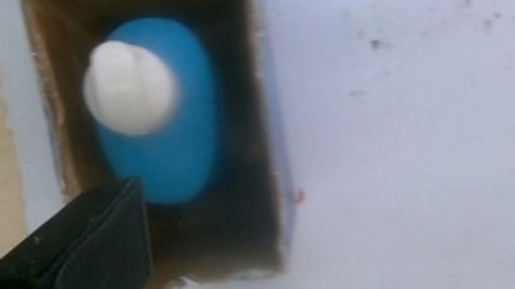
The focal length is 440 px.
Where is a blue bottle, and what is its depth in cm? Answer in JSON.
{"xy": [163, 123], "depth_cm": 17.2}
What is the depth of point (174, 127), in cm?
18.3
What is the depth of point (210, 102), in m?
0.197
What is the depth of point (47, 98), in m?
0.194
